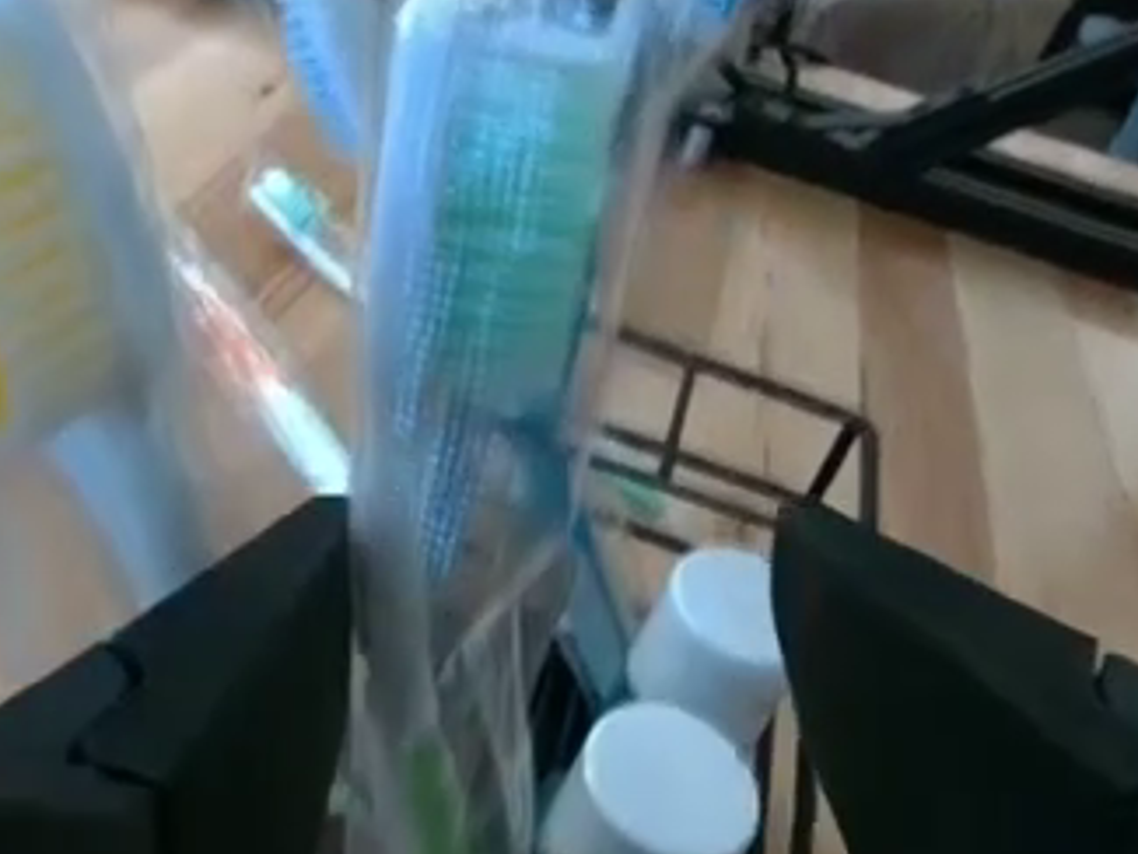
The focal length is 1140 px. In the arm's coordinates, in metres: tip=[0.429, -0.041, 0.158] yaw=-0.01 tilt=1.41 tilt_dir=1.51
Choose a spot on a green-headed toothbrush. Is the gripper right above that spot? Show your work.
Green-headed toothbrush: pixel (477, 323)
Going straight down, the gripper lands at: (566, 567)
Error right in the image ≈ -0.015 m
Error up in the image ≈ 0.002 m
Image right, in the arm's axes = (cos(yaw), sin(yaw)) = (cos(-0.01), sin(-0.01)) = (1.000, -0.010)
Image up, in the arm's axes = (-sin(yaw), cos(yaw)) = (0.010, 1.000)
Move = error right × image right + error up × image up = -0.015 × (1.000, -0.010) + 0.002 × (0.010, 1.000) = (-0.015, 0.002) m
Target = tip + move = (0.429, -0.041) + (-0.015, 0.002) = (0.414, -0.039) m
Distance to move = √((-0.015)² + 0.002²) = 0.015 m
Lined up (within 0.02 m)? 0.015 < 0.02, so yes
